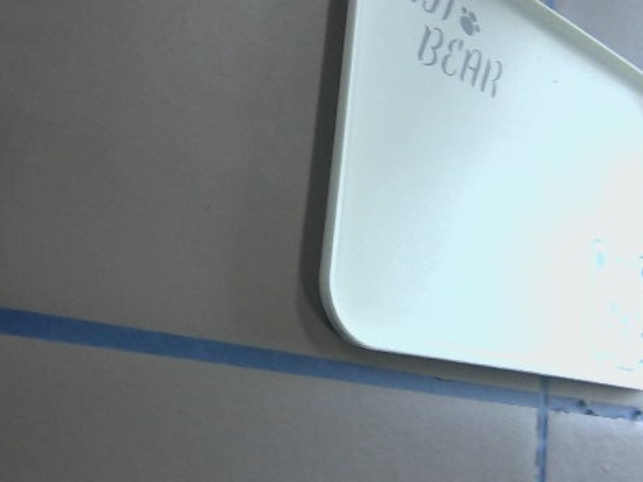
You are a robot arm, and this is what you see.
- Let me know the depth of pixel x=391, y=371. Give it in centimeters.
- Approx. 34.6cm
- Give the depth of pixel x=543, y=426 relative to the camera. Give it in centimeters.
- Approx. 42.2cm
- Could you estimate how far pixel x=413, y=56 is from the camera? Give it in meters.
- Approx. 0.375m
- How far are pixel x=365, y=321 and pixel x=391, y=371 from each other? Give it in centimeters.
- Approx. 3.6cm
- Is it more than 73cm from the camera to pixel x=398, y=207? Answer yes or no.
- No
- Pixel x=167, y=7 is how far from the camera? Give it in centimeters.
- Approx. 26.6cm
